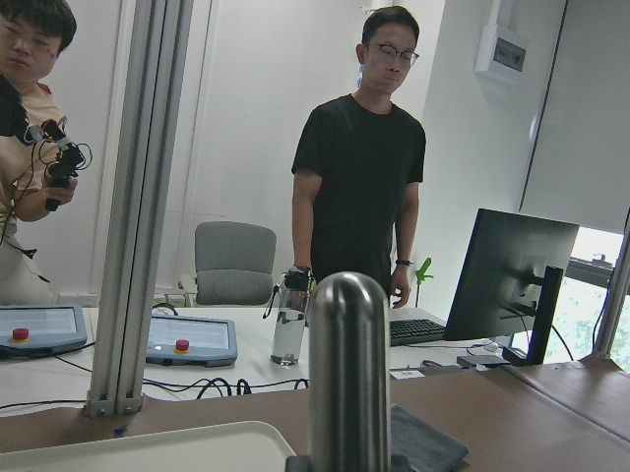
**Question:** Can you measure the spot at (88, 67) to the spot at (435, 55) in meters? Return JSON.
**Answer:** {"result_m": 1.71}

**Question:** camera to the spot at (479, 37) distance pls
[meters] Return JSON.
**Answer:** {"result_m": 2.44}

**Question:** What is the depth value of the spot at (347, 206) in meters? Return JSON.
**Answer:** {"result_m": 1.55}

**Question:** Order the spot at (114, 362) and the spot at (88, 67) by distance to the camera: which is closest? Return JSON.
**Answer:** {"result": "spot at (114, 362)"}

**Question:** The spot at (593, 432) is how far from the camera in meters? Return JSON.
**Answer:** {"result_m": 0.81}

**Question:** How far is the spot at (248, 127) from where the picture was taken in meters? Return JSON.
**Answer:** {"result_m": 2.60}

